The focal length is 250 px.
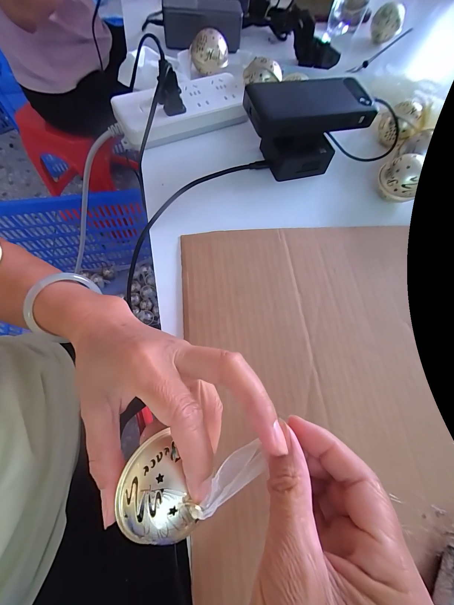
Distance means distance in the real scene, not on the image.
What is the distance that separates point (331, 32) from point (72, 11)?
1.913 ft

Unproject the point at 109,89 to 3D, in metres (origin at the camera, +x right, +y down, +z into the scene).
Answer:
(-0.332, -0.602, 0.701)

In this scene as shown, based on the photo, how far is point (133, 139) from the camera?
1.047 feet

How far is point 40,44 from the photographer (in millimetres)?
568

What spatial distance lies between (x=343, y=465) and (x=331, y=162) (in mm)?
357

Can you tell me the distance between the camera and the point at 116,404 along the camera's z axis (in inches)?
6.16

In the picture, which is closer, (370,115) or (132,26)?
(370,115)

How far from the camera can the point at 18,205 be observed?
722 mm

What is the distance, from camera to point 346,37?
51.1 cm

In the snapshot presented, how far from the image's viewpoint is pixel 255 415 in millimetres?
125

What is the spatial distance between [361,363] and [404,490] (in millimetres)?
101

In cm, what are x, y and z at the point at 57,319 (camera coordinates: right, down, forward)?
(-13.7, 1.4, 20.1)

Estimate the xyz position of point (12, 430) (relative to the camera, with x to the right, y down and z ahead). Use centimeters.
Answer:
(-22.8, 13.6, 26.4)

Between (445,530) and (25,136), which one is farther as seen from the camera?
(25,136)

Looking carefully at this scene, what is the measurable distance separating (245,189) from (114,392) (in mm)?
293

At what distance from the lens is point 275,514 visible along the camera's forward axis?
0.118 m

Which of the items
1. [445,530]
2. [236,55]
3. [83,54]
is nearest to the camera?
[445,530]

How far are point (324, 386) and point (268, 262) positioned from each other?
0.135m

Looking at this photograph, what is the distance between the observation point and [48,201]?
2.350ft

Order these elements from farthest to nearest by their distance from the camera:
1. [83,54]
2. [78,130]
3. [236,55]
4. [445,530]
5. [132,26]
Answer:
[78,130], [83,54], [132,26], [236,55], [445,530]

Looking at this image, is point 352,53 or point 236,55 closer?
point 236,55

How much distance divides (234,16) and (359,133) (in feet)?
0.963

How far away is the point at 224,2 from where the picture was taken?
42.2cm
